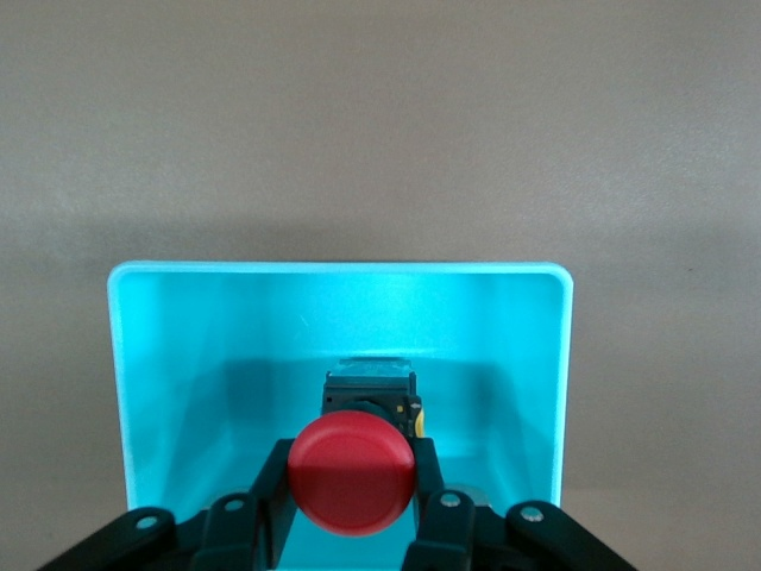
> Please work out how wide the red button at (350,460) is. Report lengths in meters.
About 0.037 m, judging by the image.
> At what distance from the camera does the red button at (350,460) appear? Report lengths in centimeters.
That's 13.2 cm.
